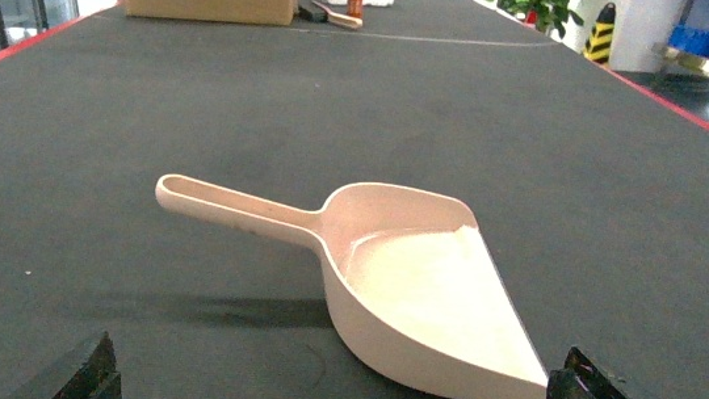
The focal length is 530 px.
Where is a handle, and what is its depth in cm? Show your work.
Position in the image: (191, 197)
Edge pixels: (157, 188), (314, 231)
Size in the image = √((314 - 157)² + (231 - 188)²) = 163 px
True size ≈ 11.7 cm
Distance = focal length · true size / size in the image = 530 · 11.7 / 163 = 38.0 cm
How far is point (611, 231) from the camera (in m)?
0.542
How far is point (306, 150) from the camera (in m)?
0.734
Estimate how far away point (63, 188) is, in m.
0.606
